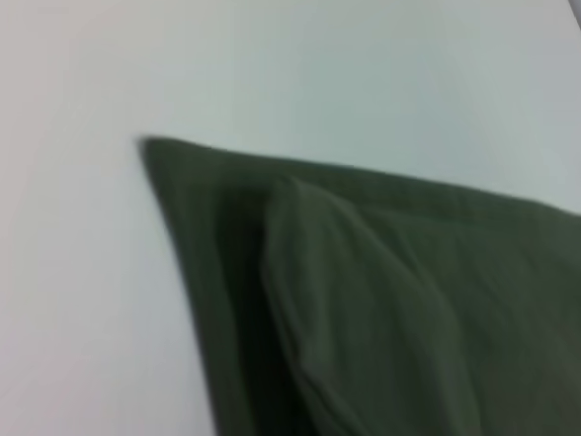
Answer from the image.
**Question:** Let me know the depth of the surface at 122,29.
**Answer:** about 27.4 cm

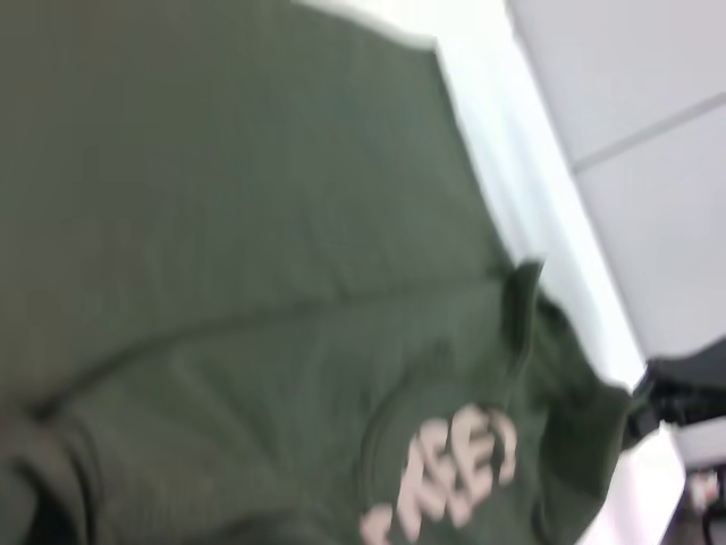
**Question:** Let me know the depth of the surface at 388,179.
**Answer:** about 49.4 cm

